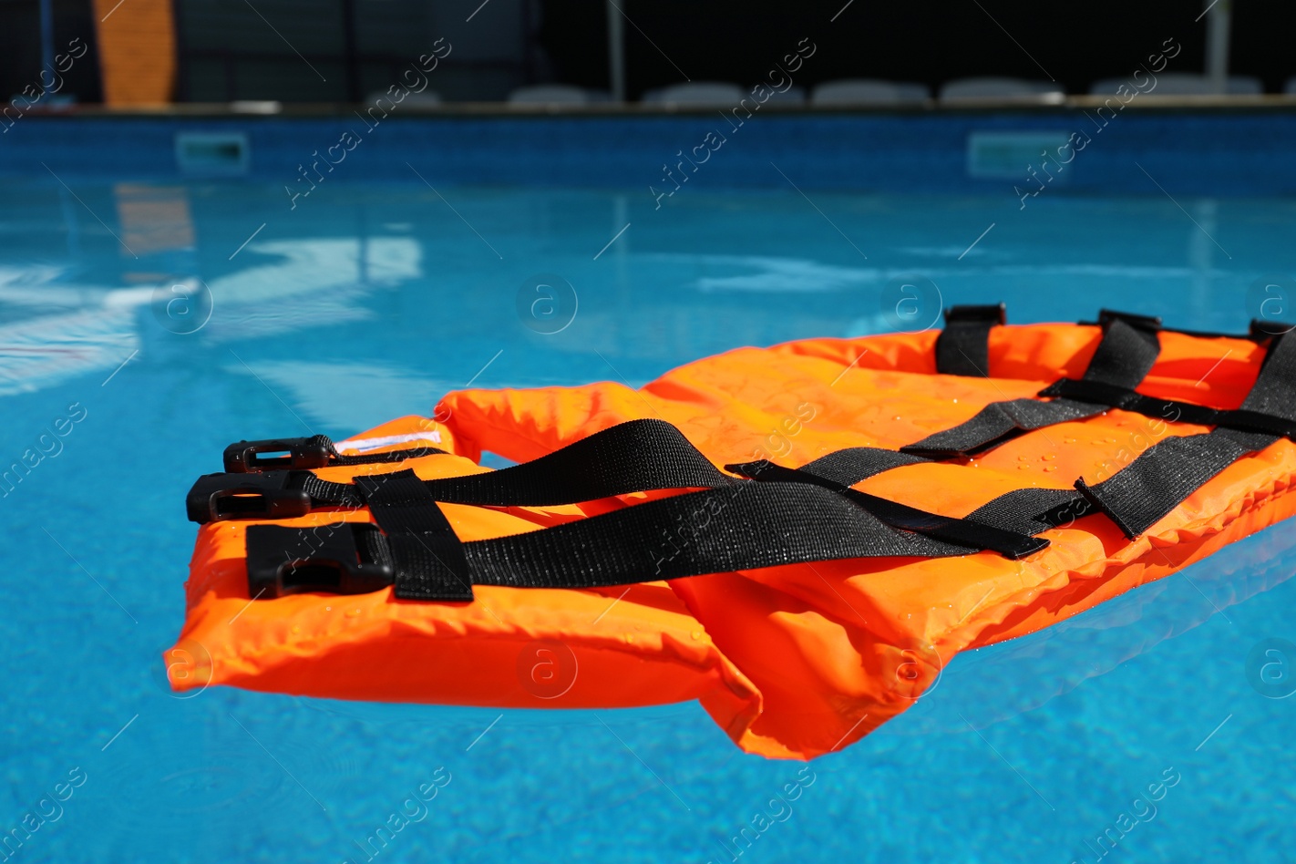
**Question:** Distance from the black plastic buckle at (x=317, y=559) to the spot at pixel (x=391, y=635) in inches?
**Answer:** 2 in

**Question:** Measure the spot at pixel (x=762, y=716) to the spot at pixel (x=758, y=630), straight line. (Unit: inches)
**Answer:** 2 in

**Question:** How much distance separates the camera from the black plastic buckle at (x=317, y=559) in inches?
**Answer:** 32 in

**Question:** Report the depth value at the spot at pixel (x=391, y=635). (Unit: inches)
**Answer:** 31 in

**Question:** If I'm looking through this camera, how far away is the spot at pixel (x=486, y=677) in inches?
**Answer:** 32 in

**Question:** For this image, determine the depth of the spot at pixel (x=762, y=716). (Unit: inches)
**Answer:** 33 in

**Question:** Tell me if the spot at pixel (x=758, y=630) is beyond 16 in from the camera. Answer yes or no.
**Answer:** yes

